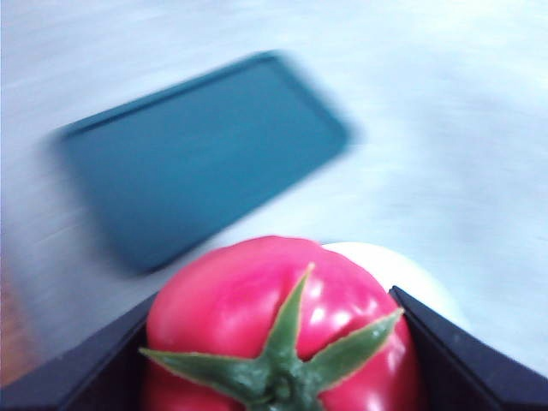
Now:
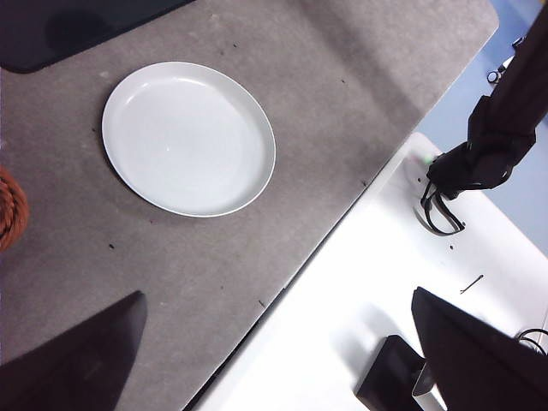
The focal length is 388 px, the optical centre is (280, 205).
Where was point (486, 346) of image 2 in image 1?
on the gripper
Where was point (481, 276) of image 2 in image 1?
out of view
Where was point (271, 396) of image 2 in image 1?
out of view
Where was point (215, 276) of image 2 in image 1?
out of view
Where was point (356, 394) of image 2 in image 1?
out of view
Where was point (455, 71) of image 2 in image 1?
out of view
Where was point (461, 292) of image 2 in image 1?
out of view
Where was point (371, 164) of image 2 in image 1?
out of view
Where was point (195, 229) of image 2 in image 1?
out of view
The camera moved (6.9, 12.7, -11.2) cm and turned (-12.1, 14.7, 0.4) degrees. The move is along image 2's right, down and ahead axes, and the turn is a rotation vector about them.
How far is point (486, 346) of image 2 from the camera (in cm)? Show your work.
In image 1: it moves with the camera, so can't triangulate
Depth: about 8.4 cm
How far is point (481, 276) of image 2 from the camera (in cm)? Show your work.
In image 1: out of view, so can't triangulate
Depth: about 55.6 cm
